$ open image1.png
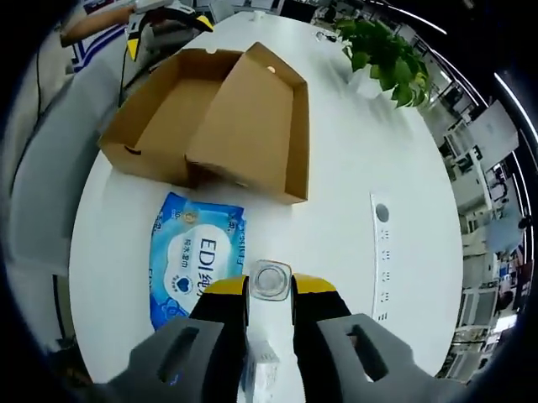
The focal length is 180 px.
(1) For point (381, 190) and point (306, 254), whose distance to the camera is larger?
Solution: point (381, 190)
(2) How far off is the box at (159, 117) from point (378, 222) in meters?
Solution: 0.479
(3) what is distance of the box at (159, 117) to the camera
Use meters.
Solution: 0.279
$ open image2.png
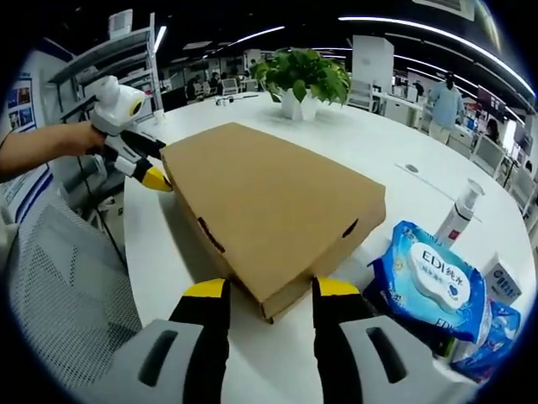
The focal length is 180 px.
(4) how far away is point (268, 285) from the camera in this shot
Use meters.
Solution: 0.094
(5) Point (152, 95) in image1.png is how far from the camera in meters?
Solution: 0.245
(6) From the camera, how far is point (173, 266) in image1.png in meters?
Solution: 0.167
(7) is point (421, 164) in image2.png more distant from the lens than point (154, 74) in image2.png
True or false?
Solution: false
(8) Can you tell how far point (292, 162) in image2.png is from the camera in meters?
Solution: 0.192
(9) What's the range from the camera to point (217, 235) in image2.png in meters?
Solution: 0.124
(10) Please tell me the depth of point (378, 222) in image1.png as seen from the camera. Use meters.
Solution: 0.298
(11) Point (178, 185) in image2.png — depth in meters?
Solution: 0.177
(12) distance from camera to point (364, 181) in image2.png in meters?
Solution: 0.158
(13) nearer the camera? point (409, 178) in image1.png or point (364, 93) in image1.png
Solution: point (409, 178) in image1.png
